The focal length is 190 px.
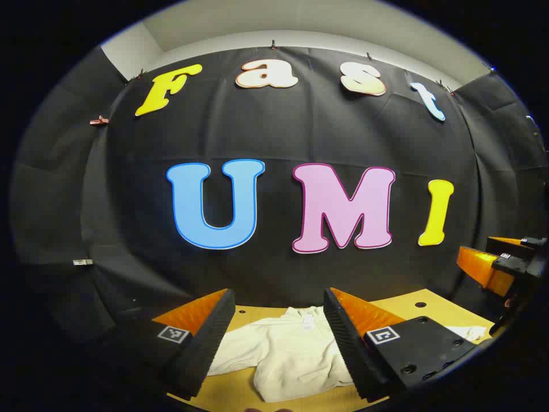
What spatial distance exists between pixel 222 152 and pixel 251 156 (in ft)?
0.291

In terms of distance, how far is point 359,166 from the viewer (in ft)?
1.552

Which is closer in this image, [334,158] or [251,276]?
[334,158]

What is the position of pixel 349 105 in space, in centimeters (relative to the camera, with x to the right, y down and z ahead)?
(24.8, -38.7, 48.9)

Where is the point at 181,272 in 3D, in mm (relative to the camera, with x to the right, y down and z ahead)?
(-348, 276, 576)

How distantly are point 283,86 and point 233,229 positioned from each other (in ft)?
1.839

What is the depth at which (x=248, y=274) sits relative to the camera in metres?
0.552

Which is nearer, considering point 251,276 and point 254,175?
point 254,175

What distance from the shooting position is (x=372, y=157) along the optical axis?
1.552 ft

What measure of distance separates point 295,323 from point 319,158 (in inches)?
23.71

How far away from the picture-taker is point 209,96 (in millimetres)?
508

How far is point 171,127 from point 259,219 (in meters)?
0.472

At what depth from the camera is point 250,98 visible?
19.79 inches

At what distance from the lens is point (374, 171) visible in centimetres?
47.0

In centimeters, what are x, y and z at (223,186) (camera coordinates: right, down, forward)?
(-14.2, -6.2, 49.0)

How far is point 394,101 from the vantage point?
0.480m

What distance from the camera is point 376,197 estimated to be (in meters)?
0.468

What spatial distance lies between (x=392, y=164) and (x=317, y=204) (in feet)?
0.940

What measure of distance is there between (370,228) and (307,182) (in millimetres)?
238

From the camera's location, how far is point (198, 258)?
1.793 feet
